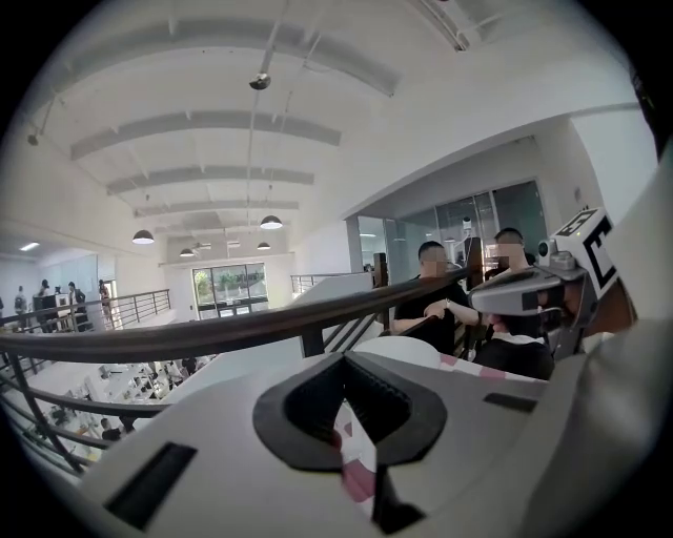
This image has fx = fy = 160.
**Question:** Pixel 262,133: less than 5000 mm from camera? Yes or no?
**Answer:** Yes.

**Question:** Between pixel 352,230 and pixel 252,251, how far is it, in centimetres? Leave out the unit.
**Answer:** 376.8

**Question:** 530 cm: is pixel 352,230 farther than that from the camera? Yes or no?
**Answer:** No.

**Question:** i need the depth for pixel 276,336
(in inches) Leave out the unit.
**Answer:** 14.2

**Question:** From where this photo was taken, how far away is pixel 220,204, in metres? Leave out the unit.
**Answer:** 3.967

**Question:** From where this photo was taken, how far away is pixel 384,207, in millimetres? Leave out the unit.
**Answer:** 3686

